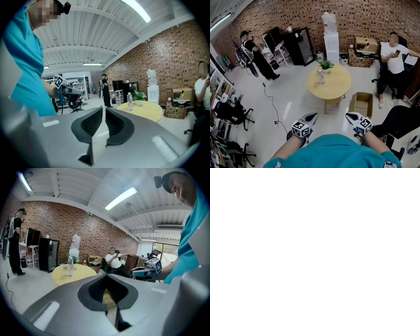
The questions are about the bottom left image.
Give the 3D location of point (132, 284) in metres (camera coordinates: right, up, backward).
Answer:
(0.040, -0.050, -0.059)

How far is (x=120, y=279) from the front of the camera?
0.270 feet

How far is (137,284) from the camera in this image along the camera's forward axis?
0.186 feet

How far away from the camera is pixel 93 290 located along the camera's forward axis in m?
0.07

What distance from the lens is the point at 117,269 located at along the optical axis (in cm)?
161.0

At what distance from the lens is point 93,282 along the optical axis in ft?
0.23

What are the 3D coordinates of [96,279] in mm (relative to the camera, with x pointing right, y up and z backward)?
(-17, -52, -81)

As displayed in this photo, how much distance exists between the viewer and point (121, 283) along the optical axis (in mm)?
68

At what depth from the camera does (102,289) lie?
88 mm

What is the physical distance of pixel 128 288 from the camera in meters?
0.06

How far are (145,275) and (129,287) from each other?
0.813 ft

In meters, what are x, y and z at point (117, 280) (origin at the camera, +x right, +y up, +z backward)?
(0.022, -0.053, -0.080)

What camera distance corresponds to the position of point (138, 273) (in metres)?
0.21
